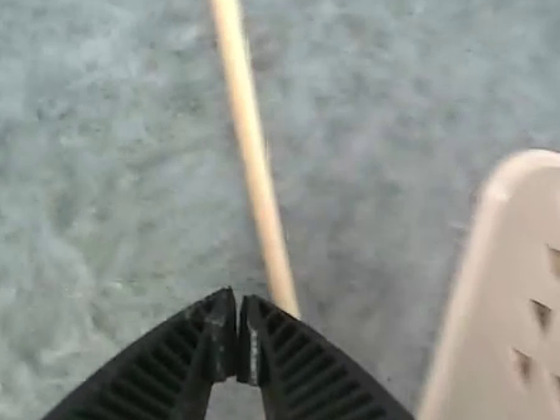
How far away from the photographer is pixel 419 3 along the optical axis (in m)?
0.151

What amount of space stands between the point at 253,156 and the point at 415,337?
8.1cm

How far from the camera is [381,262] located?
17.0cm

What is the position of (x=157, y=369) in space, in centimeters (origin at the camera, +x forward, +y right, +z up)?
(10.3, -2.2, -2.9)

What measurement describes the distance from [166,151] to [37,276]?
0.142 feet

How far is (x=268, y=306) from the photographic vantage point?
5.03 inches

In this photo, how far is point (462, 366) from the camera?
0.565 feet

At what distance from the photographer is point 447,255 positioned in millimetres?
175

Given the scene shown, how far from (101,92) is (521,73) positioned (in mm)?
119

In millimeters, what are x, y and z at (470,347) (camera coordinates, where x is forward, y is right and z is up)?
(171, 57, -42)

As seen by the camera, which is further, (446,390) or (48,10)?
(446,390)

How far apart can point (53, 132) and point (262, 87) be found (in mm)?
51

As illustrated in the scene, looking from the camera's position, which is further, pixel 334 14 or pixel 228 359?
pixel 334 14

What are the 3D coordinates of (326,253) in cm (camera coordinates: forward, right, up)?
(16.3, 1.3, -1.3)

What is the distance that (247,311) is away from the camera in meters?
0.127

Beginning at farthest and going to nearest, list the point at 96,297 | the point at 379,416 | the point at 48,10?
the point at 96,297, the point at 48,10, the point at 379,416

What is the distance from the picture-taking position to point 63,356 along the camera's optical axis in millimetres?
144

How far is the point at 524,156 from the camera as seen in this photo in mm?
176

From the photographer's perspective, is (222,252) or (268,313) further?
(222,252)

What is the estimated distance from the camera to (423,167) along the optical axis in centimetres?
16.5

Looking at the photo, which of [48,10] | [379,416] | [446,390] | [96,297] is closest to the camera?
[379,416]

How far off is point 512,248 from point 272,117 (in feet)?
0.263

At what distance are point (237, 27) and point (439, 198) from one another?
78 mm
